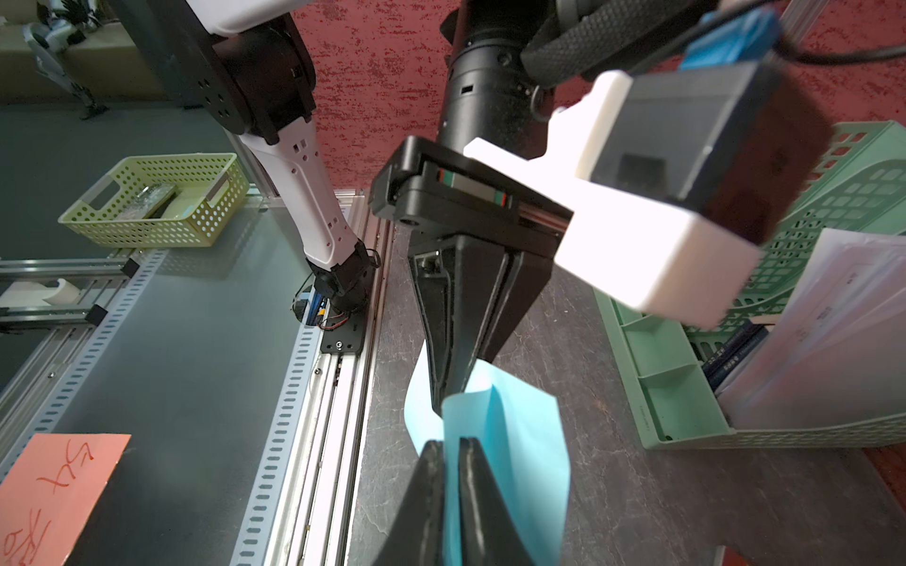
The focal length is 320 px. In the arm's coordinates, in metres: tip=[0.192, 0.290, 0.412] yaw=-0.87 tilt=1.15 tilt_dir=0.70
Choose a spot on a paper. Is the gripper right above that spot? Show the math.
Paper: pixel (519, 441)
Where the gripper would land: (449, 458)
Gap right in the picture ≈ 0.023 m
Gap up in the picture ≈ 0.005 m
Picture right, in the arm's axes = (cos(yaw), sin(yaw)) = (cos(-0.87), sin(-0.87)) = (0.645, -0.764)
Picture up, in the arm's axes = (-sin(yaw), cos(yaw)) = (0.764, 0.645)
Move = gap right * picture right + gap up * picture up = 0.023 * (0.645, -0.764) + 0.005 * (0.764, 0.645) = (0.019, -0.014) m
Target = tip + move = (0.192, 0.290) + (0.019, -0.014) = (0.211, 0.276) m
Length of the move = sqrt(0.019^2 + (-0.014)^2) = 0.024 m
Lined up (within 0.02 m)? 0.024 >= 0.02, so no
